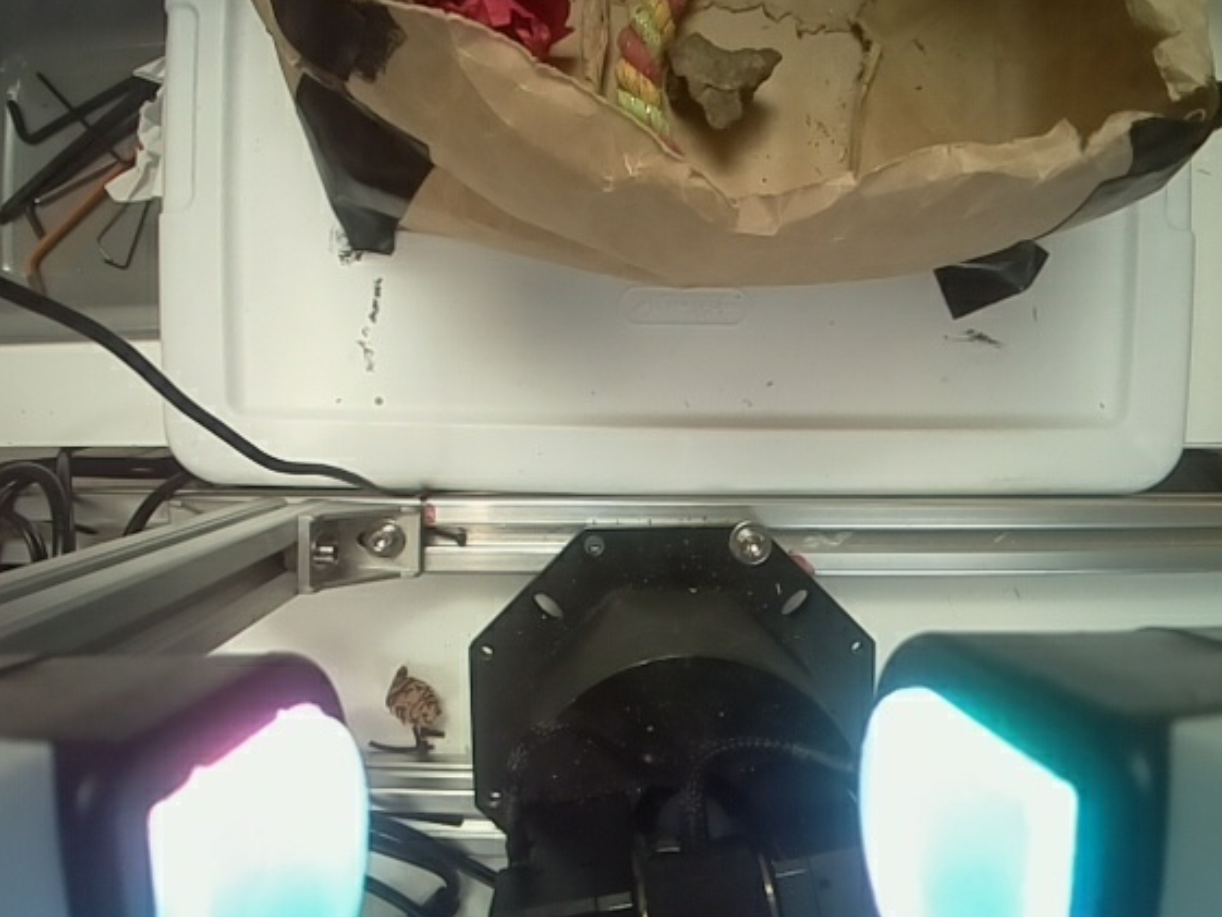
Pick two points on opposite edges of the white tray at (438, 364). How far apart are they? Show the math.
Physical span ≈ 45.9 cm
Opposite edges: (168, 169), (1184, 430)
Span in pixels = √((1184 - 168)² + (430 - 169)²) = 1049 px
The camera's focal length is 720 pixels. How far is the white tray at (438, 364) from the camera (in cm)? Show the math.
Depth = focal length × physical span / span in pixels = 720 × 45.9 / 1049 = 31.5 cm
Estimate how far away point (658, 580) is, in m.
0.30
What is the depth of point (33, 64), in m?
0.38
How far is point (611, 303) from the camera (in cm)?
30.3
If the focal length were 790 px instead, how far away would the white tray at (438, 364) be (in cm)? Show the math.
Depth = focal length × physical span / span in pixels = 790 × 45.9 / 1049 = 34.6 cm
